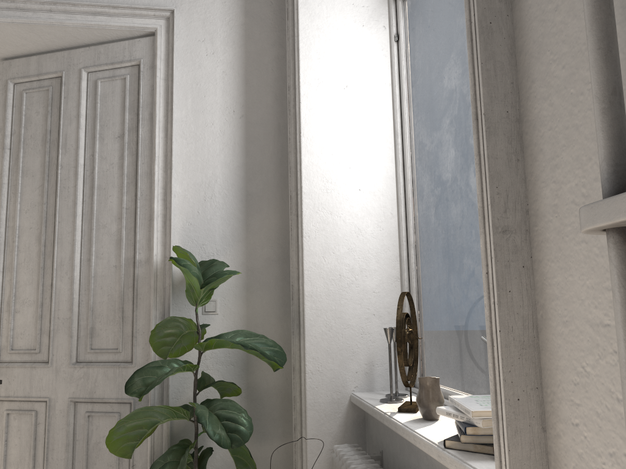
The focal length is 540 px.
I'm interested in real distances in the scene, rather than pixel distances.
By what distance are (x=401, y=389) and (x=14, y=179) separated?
238cm

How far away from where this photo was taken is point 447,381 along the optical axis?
2112mm

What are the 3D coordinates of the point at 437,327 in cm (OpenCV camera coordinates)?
(51, 36, 222)

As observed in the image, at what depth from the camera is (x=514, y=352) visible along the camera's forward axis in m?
0.58

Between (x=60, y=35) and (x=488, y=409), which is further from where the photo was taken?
(x=60, y=35)

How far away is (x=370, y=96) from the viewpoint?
104 inches

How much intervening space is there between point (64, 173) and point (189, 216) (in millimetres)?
766

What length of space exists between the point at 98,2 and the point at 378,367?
2.38 metres

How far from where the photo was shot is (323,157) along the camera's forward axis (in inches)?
101

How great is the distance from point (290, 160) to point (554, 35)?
2.12 m

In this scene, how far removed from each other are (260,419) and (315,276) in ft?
2.65

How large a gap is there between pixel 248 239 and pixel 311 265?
488mm

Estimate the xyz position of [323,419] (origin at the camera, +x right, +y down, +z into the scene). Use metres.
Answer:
(0.05, 0.79, 2.39)

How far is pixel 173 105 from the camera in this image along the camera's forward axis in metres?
2.81

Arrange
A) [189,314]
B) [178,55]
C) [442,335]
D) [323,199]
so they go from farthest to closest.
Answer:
[178,55] > [189,314] > [323,199] > [442,335]

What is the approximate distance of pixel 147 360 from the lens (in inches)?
105

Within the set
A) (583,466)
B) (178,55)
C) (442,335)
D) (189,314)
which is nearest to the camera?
(583,466)

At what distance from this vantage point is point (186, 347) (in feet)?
8.60

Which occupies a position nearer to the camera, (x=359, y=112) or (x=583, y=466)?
(x=583, y=466)

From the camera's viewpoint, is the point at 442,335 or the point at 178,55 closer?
the point at 442,335

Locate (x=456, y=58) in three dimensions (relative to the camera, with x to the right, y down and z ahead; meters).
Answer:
(0.54, -0.68, 2.03)

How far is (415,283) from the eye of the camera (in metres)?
2.45

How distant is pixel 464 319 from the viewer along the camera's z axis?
77.0 inches
